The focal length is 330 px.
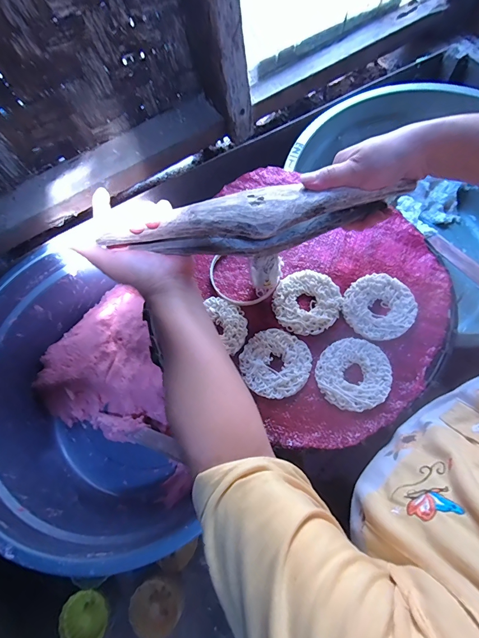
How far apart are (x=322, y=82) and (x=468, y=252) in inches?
17.53

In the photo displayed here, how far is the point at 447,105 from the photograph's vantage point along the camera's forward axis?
1.719 ft

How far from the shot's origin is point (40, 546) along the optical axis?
35.7 cm

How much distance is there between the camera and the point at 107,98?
52.5 cm

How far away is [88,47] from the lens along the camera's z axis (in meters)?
0.463

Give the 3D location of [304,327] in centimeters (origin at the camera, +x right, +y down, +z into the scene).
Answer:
(7.6, 0.9, 39.0)

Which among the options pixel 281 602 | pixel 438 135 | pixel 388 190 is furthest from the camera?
pixel 388 190

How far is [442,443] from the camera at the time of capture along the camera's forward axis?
25.7 centimetres

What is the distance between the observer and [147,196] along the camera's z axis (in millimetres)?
491

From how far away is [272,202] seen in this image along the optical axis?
31.9cm

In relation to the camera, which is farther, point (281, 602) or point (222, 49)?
point (222, 49)

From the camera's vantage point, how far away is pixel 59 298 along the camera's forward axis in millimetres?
532

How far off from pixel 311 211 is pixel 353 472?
0.390 meters

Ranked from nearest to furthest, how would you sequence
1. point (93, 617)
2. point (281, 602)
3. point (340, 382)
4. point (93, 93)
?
1. point (281, 602)
2. point (340, 382)
3. point (93, 617)
4. point (93, 93)

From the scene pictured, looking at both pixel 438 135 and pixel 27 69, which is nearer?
pixel 438 135

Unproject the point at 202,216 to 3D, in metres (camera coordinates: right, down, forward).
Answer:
(-0.035, -0.097, 0.317)

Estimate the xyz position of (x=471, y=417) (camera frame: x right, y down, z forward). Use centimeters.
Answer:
(20.0, 8.5, 28.8)

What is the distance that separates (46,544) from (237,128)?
0.629 meters

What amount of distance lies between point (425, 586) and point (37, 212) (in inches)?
24.53

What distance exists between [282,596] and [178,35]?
65.5cm

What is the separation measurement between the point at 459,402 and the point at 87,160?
61.3 centimetres

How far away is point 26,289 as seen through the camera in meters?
0.485

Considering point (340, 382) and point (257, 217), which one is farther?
point (340, 382)
